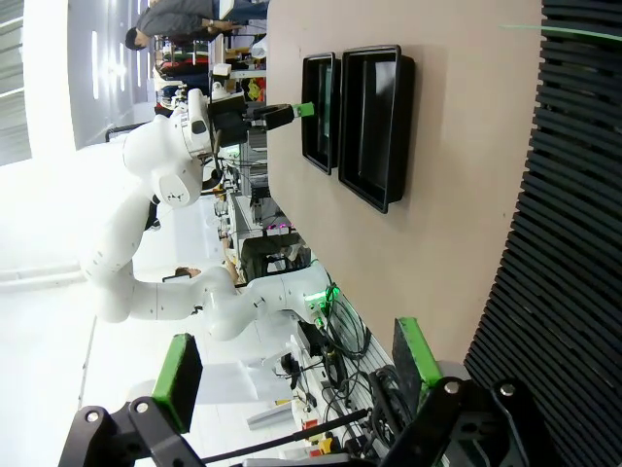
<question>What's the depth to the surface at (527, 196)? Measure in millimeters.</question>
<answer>217 mm</answer>
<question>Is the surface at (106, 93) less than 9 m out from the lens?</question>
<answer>Yes</answer>
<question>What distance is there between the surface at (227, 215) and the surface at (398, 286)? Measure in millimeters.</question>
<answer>2420 mm</answer>
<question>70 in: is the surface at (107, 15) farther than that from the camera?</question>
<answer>Yes</answer>
